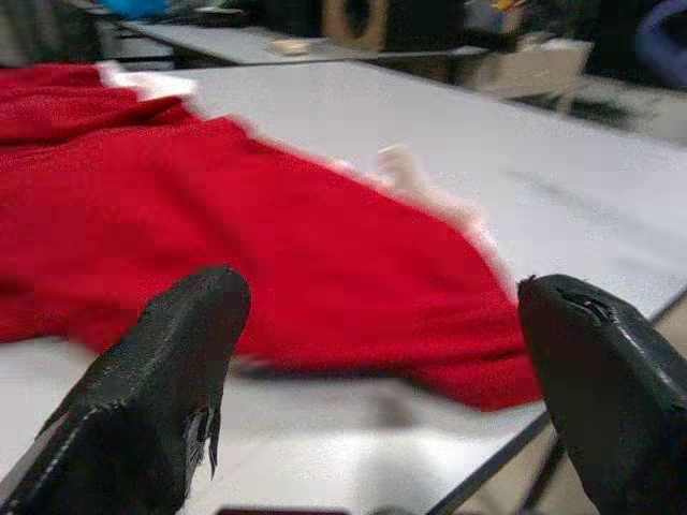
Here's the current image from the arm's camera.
point (81, 199) depth ... 18.7 cm
point (453, 277) compared to point (559, 194), nearer ... point (453, 277)
closer to viewer point (111, 218) vs point (373, 475) ... point (373, 475)
depth of point (288, 394) ... 15.7 cm
